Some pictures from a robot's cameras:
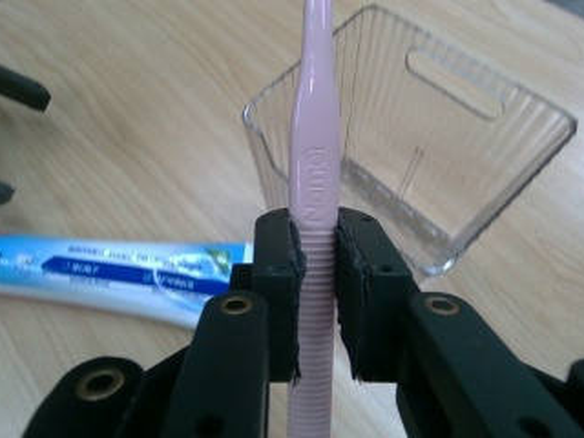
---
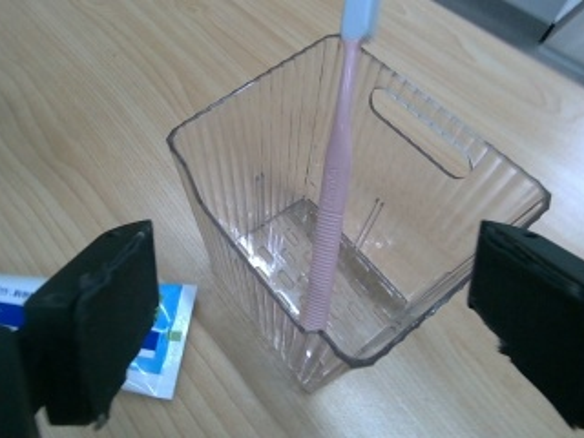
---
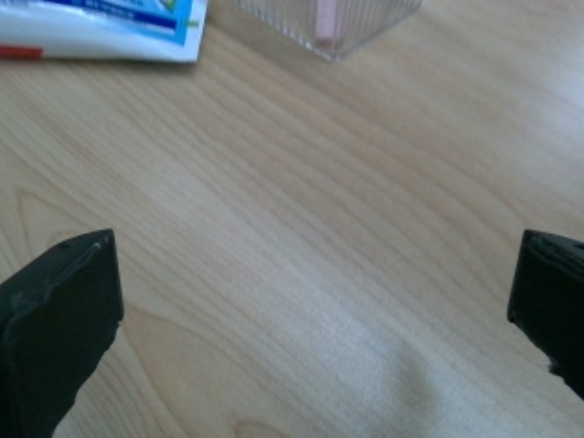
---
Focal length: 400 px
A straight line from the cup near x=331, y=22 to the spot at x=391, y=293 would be 133 mm long.
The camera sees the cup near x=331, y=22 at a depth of 194 mm.
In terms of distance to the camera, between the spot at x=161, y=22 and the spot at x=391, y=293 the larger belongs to the spot at x=161, y=22.
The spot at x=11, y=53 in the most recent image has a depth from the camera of 197 mm.
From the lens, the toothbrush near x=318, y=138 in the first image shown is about 96 mm away.
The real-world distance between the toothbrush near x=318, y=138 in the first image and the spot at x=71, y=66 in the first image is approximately 348 mm.
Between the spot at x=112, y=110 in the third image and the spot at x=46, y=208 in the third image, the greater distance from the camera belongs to the spot at x=112, y=110 in the third image.
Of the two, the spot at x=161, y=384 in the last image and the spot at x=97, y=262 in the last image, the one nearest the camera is the spot at x=97, y=262 in the last image.
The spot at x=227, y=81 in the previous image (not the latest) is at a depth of 322 mm.
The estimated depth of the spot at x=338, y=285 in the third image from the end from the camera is 97 mm.
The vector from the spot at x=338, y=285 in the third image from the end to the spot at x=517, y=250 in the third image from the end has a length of 209 mm.
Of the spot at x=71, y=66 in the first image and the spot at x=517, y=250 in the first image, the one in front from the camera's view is the spot at x=517, y=250 in the first image.
